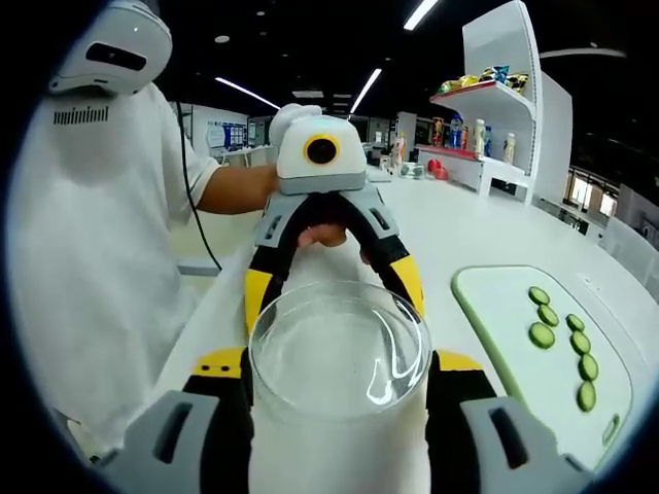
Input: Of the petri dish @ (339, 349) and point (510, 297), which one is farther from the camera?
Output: Point (510, 297) is more distant.
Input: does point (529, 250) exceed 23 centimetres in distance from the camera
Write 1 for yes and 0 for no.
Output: 1
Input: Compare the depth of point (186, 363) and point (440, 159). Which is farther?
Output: Point (440, 159), by depth.
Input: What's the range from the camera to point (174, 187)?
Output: Point (174, 187) sits about 27 centimetres away.
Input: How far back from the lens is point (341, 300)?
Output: It's about 16 centimetres away.
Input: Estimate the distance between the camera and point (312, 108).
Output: It's 18 centimetres away.
